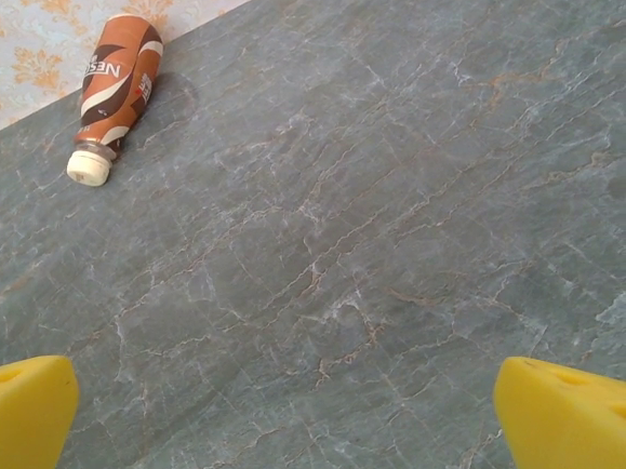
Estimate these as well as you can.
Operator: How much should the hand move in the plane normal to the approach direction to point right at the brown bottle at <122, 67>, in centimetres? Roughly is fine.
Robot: Left 14 centimetres, up 3 centimetres.
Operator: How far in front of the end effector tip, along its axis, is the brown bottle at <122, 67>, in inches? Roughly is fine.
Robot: 13 inches.
